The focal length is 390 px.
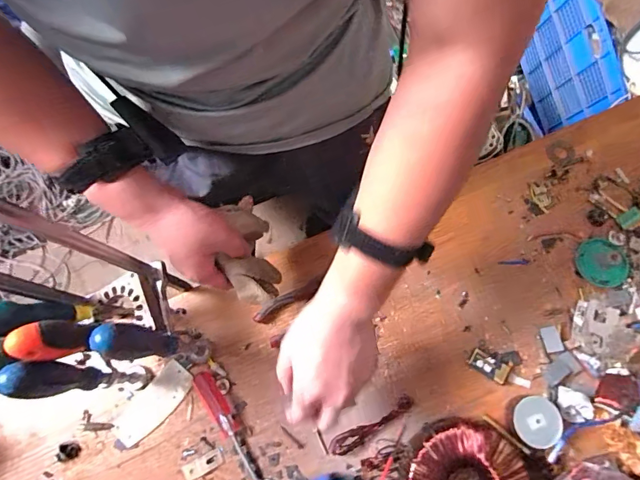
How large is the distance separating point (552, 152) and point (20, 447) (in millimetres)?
817

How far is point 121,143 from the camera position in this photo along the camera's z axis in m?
0.359

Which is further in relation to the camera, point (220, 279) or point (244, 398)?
point (244, 398)

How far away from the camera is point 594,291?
0.489m

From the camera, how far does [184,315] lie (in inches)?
21.39

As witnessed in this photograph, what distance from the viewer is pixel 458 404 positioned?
0.465 metres

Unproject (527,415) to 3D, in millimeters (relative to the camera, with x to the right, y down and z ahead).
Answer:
(237, 198, 425)

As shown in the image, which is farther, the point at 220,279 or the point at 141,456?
the point at 141,456

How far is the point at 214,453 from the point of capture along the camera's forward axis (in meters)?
0.483

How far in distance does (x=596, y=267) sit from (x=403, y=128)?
1.275 feet

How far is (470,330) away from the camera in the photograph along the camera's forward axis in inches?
19.57

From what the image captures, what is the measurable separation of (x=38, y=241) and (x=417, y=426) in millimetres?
1528

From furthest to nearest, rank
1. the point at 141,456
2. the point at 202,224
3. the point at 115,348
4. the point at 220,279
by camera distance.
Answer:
the point at 141,456, the point at 220,279, the point at 202,224, the point at 115,348

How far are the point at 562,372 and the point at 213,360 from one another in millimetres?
441

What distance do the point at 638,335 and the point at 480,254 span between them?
220 mm

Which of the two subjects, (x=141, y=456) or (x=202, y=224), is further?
(x=141, y=456)

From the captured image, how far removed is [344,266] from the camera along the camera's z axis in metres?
0.331

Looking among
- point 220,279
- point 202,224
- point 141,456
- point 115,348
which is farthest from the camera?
point 141,456

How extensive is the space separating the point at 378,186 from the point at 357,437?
0.319 metres

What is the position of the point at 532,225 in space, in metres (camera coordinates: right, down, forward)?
(0.311, -0.022, 0.532)

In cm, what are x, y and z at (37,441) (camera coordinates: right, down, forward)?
(-33.0, 23.8, 51.3)

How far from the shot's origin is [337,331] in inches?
13.46

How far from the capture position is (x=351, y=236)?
1.065ft
